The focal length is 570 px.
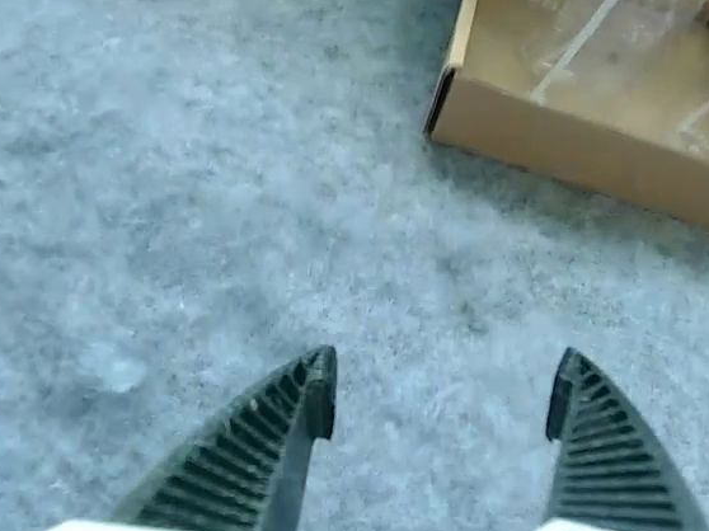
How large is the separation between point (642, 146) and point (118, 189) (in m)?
0.192

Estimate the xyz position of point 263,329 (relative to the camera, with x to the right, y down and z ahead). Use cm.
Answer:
(-3.0, 2.1, 19.0)

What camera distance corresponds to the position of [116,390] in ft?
0.571

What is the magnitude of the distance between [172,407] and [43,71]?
0.470 ft

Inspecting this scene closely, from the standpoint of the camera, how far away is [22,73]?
8.82 inches

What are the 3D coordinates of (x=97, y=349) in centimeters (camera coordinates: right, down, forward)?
(-7.8, 2.5, 17.9)

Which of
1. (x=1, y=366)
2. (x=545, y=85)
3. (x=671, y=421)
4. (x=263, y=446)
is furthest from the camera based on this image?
(x=545, y=85)

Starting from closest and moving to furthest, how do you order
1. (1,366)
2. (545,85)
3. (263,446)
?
(263,446) < (1,366) < (545,85)

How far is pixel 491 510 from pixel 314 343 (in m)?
0.075

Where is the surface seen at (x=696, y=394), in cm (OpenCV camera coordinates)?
(12.4, 4.7, 20.4)

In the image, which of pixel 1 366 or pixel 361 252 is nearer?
pixel 1 366

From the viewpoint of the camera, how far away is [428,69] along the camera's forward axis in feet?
0.855

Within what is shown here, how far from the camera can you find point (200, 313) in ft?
0.620

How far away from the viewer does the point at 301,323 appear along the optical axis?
7.60 inches

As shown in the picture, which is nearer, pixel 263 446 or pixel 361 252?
pixel 263 446

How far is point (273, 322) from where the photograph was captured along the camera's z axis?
0.191m

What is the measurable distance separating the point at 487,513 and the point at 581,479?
0.094m

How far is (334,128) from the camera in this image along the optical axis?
235mm

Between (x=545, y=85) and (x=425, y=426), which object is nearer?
(x=425, y=426)

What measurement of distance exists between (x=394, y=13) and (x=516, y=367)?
0.594 feet

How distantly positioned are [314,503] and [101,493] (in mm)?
58

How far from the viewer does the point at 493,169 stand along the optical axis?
0.782ft

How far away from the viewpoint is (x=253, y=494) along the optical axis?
0.089 meters
